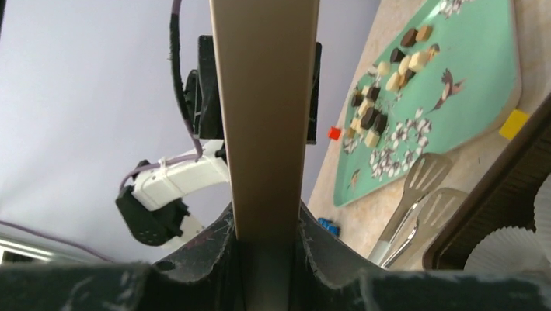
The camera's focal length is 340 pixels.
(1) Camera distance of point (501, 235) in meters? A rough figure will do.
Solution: 0.27
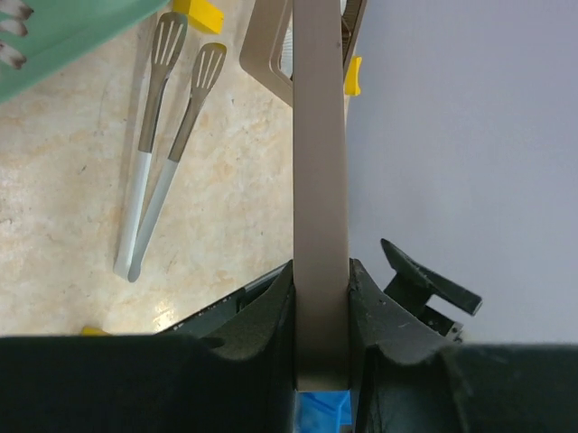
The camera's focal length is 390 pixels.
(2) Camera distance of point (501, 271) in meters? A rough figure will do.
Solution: 0.80
